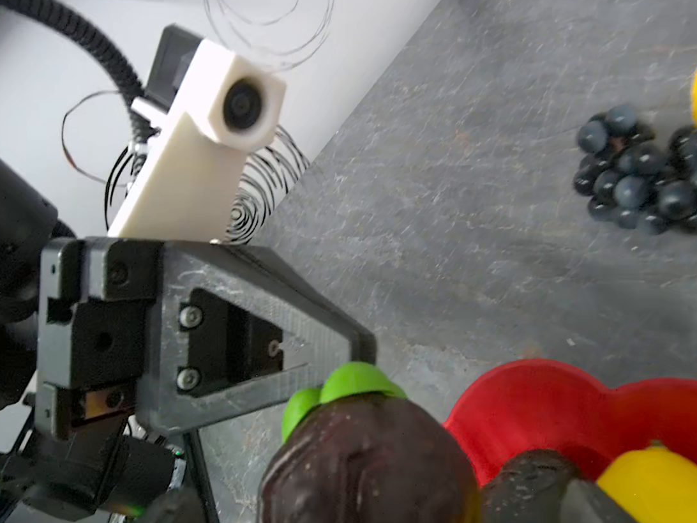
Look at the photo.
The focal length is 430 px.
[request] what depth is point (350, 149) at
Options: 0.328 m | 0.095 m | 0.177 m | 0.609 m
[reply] 0.609 m
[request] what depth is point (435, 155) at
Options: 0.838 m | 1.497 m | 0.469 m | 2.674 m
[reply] 0.469 m
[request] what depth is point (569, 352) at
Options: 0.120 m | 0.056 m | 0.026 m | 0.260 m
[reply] 0.260 m
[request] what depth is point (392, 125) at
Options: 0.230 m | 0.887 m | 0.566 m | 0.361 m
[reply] 0.566 m
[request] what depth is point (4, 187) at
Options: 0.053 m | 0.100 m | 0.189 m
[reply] 0.189 m
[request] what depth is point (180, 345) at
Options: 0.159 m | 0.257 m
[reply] 0.159 m
